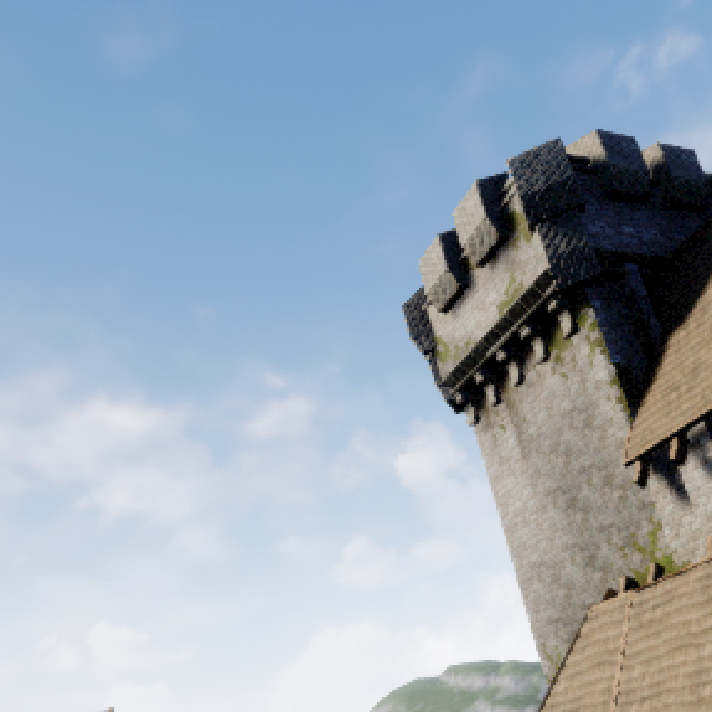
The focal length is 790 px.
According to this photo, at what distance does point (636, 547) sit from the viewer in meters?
17.3

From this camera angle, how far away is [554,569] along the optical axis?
1976 cm

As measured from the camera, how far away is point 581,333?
19.4 meters

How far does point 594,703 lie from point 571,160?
531 inches

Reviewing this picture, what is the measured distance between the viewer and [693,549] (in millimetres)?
15785

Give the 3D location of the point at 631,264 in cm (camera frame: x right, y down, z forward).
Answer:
(688, -209, 1996)

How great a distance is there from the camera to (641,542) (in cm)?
1713

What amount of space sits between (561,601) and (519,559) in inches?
78.4

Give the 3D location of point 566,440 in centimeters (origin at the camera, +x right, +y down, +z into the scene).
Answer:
(537, 225, 1967)

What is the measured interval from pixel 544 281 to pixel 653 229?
3.51 m

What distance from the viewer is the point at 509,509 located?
21.7m

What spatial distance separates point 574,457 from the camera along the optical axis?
19.4 metres

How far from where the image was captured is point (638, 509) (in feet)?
56.7

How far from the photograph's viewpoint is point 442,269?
76.6 feet

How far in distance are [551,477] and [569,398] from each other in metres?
2.13

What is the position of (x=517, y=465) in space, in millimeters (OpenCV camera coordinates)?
(4503, 3137, 21469)

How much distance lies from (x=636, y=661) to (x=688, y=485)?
3.95 m
